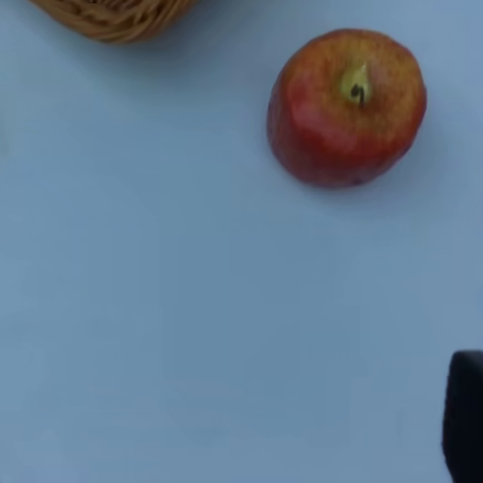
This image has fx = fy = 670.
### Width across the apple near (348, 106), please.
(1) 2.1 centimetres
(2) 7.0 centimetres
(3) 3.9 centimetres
2

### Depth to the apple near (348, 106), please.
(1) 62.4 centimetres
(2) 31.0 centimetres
2

